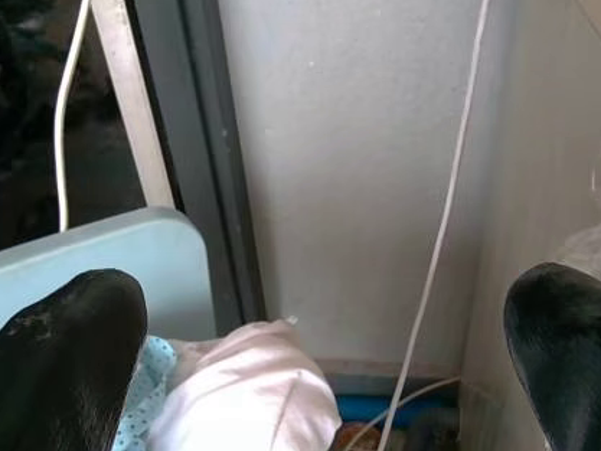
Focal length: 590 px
Give me the depth of pixel (130, 215). Answer in meters. Return JSON.
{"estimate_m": 0.447}
What's the as-the-crow-flies distance from pixel (408, 28) to pixel (130, 215), in meters? Return JSON.
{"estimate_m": 0.418}
Looking at this photo, what's the depth of pixel (237, 139), in meters? Return JSON.
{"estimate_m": 0.786}
Work out how far pixel (378, 300) is from the camera's viewpoint. Answer in meters. Return JSON.
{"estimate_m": 0.924}
Tell me the distance between the camera and pixel (408, 28). Answer in meters. Return JSON.
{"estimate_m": 0.696}
Distance from camera to pixel (198, 147): does it exceed 0.32 m? Return JSON.
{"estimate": true}
